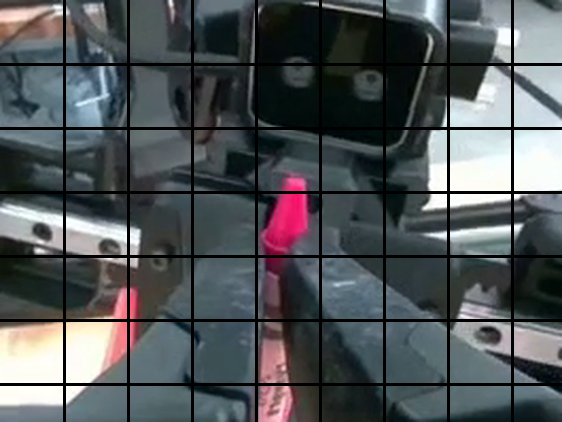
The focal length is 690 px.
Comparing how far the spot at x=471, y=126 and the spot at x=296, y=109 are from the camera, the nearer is the spot at x=296, y=109.
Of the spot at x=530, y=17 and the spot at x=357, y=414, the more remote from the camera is the spot at x=530, y=17.
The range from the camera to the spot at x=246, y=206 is 167 millimeters.
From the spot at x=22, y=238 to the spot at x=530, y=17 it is 4312 millimeters.
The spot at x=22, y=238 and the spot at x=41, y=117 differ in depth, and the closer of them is the spot at x=22, y=238.
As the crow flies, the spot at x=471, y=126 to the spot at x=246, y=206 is 2746 millimeters.
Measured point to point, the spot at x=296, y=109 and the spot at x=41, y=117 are 1692 millimeters apart.
